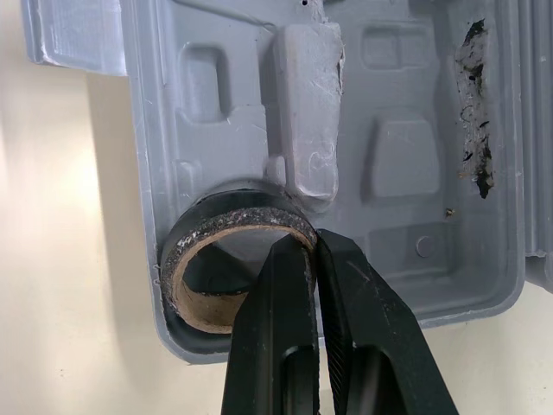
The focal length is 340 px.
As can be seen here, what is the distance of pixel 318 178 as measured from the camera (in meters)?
0.10

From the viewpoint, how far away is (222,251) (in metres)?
0.10

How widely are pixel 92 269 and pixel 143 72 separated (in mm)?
63

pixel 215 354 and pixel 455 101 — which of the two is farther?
pixel 455 101

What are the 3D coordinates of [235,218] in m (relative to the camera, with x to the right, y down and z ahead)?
(-0.010, 0.002, 0.084)

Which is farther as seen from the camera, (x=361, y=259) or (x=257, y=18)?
(x=257, y=18)

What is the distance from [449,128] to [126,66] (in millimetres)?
104

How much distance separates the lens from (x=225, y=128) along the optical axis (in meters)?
0.10

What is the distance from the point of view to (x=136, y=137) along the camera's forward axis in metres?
0.09

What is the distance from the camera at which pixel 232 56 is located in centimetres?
10.1

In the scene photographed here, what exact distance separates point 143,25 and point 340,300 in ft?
0.29

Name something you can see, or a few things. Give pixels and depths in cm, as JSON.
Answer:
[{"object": "tape roll", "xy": [185, 244], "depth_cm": 8.3}]

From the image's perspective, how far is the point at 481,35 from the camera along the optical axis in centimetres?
10.8

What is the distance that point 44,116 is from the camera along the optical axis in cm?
9.9

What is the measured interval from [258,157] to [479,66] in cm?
7.9

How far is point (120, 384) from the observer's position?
0.367ft

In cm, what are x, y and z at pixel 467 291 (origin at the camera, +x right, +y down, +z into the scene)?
(6.6, 2.8, 11.5)

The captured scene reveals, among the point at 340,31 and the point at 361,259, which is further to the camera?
the point at 340,31
